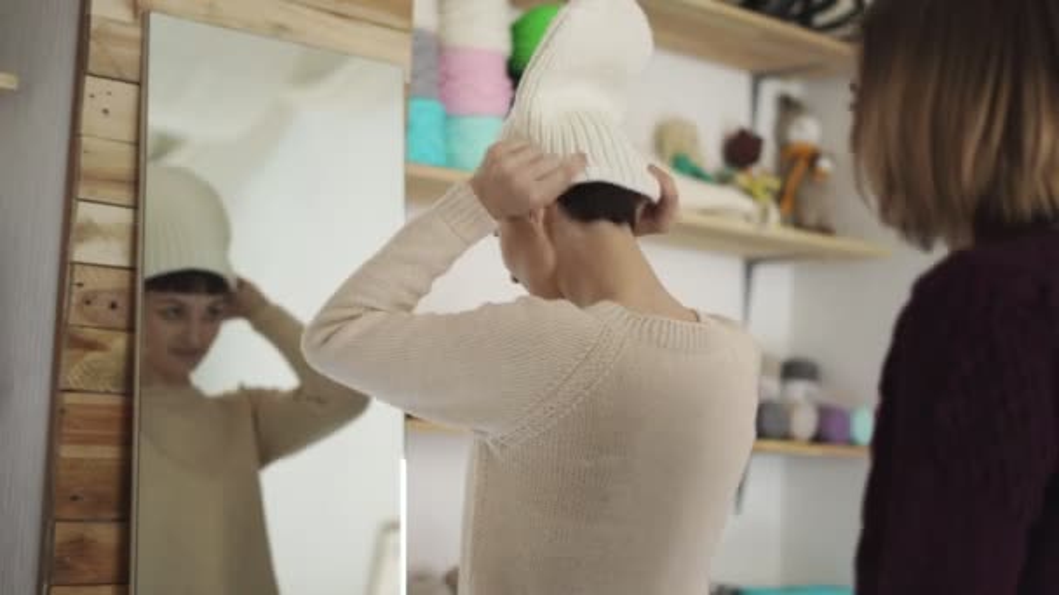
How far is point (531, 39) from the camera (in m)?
2.045
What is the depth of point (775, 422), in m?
2.363
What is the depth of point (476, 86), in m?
1.983
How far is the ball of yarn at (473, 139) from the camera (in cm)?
198.3
